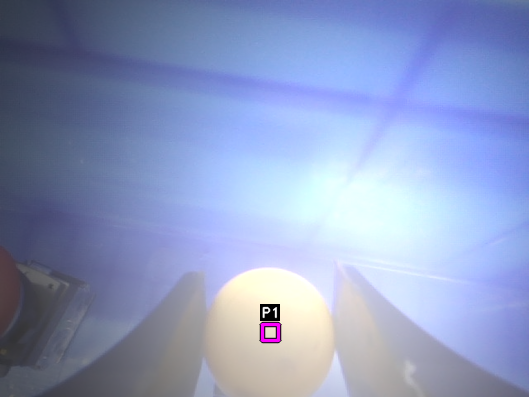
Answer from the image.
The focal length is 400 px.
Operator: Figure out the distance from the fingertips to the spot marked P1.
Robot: about 15 mm
